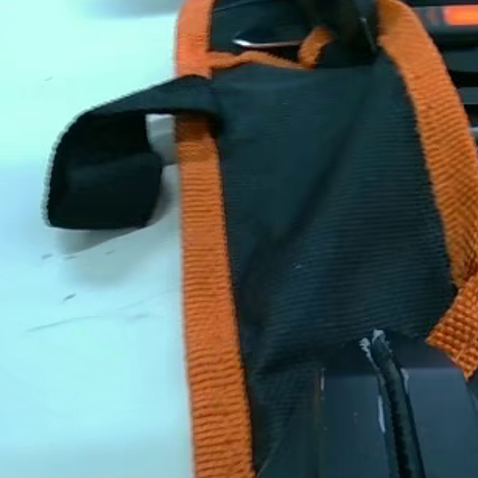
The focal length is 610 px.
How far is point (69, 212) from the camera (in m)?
0.124
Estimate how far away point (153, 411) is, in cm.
10.4
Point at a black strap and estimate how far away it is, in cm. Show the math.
Pixel: (112, 154)
Edge pixels: (78, 116), (160, 172)
Span in the image = √((160 - 78)² + (172 - 116)²) = 99 px
Actual span ≈ 2.0 cm
Depth = focal length × actual span / span in the image = 610 × 2.0 / 99 = 12.3 cm
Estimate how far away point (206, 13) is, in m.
0.175
